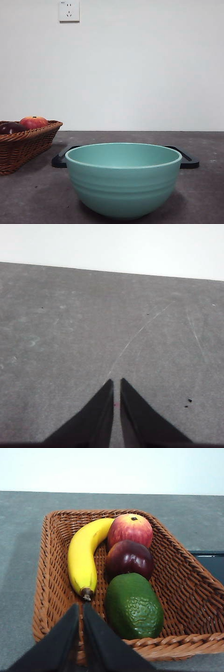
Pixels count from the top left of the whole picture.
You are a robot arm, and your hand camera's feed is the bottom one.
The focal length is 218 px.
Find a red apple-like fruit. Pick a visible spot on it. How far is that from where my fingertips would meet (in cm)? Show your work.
Where the fingertips would meet: pixel (82, 609), depth ~ 12.3 cm
Red apple-like fruit: pixel (130, 529), depth ~ 32.1 cm
Forward = object depth - fingertip depth = 32.1 - 12.3 = 19.8 cm
Right of the fingertips ~ 7.2 cm
Down from the fingertips ~ -7.0 cm
Total distance = sqrt(forward**2 + right**2 + down**2) = sqrt(19.8**2 + 7.2**2 + (-7.0)**2) = 22.2 cm
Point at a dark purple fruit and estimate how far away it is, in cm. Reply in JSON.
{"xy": [129, 557], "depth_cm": 27.4}
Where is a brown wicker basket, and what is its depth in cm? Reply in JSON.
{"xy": [51, 585], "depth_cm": 23.5}
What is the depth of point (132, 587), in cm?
22.7
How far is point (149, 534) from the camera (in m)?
0.330
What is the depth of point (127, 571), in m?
0.276
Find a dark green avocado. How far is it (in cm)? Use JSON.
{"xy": [134, 606], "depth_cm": 21.0}
